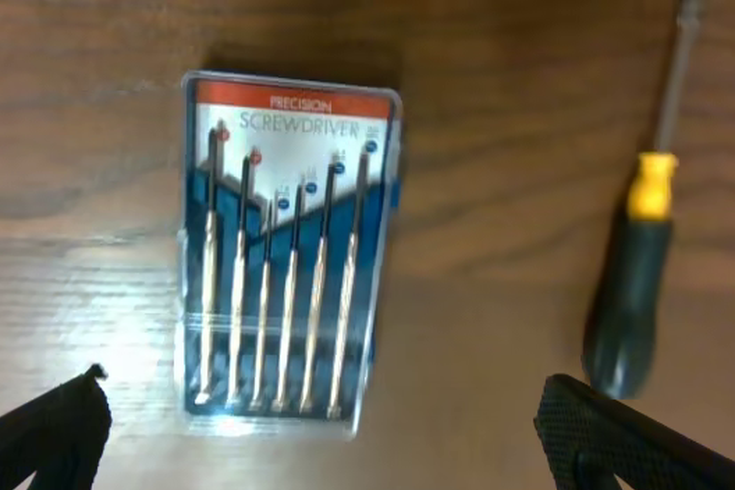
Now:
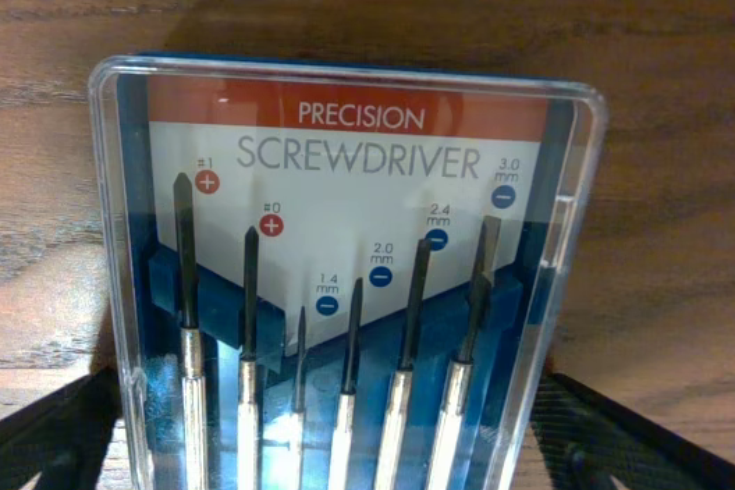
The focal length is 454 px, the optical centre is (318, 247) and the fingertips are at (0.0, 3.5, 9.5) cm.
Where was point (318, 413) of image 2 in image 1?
[279, 262]
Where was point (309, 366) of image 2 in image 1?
[273, 236]
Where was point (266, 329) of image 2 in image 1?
[251, 214]
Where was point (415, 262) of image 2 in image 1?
[327, 178]
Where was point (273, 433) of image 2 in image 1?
[253, 275]
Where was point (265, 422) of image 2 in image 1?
[248, 267]
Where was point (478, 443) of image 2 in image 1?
[365, 283]
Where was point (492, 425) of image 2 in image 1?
[369, 271]
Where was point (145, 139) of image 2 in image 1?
[194, 112]
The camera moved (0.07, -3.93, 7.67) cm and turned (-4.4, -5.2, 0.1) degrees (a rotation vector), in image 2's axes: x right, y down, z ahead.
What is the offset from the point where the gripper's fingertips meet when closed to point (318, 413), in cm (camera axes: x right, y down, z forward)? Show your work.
Match in image 1: (279, 262)
Lens distortion: small
Corrected for the turn = (279, 262) rotated by (4.4, 5.2, -0.1) degrees = (320, 227)
Shift in y = 227 - 413 = -186 px
Pixels from centre = 227 - 247 = -20 px
Depth = (focal length × move down - pixels from centre × move ahead) / shift = (454 × (-3.93) - (-20) × 7.67) / (-186) = (-1784.22 - (-153.4)) / (-186) = -1630.82 / (-186) = 8.8 cm
Right of the camera = (x - centre x) × depth / focal length = (318 - 318) × 8.8 / 454 = 0.0 cm
Down from the camera = (y - centre y) × depth / focal length = (413 - 247) × 8.8 / 454 = 3.2 cm
Offset = (right, down, depth) - fingertips = (0.0, 3.2, 8.8) - (0.0, 3.5, 9.5) = (0.0, -0.3, -0.7) cm
Would closing now pinch that exact spot? yes
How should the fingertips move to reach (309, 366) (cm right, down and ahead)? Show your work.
Match in image 1: (273, 236)
Lens distortion: small
Corrected for the turn = (273, 236) rotated by (4.4, 5.2, -0.1) degrees = (314, 201)
Shift in y = 201 - 366 = -165 px
Pixels from centre = 201 - 247 = -46 px
Depth = (focal length × move down - pixels from centre × move ahead) / shift = (454 × (-3.93) - (-46) × 7.67) / (-165) = (-1784.22 - (-352.82)) / (-165) = -1431.4 / (-165) = 8.7 cm
Right of the camera = (x - centre x) × depth / focal length = (309 - 318) × 8.7 / 454 = -0.2 cm
Down from the camera = (y - centre y) × depth / focal length = (366 - 247) × 8.7 / 454 = 2.3 cm
Offset = (right, down, depth) - fingertips = (-0.2, 2.3, 8.7) - (0.0, 3.5, 9.5) = (-0.2, -1.2, -0.8) cm
Would closing now pinch that exact spot? maybe
